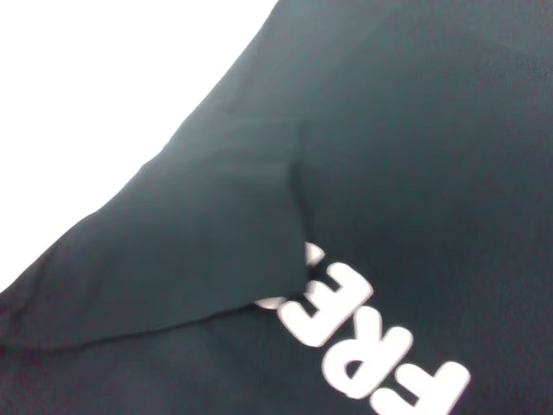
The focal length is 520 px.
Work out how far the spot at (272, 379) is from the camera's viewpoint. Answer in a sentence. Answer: The distance between the lens and the spot at (272, 379) is 31.3 cm.
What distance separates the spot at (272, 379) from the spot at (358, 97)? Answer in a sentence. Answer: The distance separating the spot at (272, 379) and the spot at (358, 97) is roughly 23.3 cm.
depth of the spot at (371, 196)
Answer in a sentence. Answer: The spot at (371, 196) lies at roughly 36.9 cm from the camera.
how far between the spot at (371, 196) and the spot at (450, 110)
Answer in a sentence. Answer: The vector from the spot at (371, 196) to the spot at (450, 110) has a length of 9.5 cm.
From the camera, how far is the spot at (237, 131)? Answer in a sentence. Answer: The estimated depth of the spot at (237, 131) from the camera is 43.4 cm.
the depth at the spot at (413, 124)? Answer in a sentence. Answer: The camera sees the spot at (413, 124) at a depth of 39.6 cm.
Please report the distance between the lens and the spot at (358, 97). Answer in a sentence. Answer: As far as I can tell, the spot at (358, 97) is 42.6 cm from the camera.
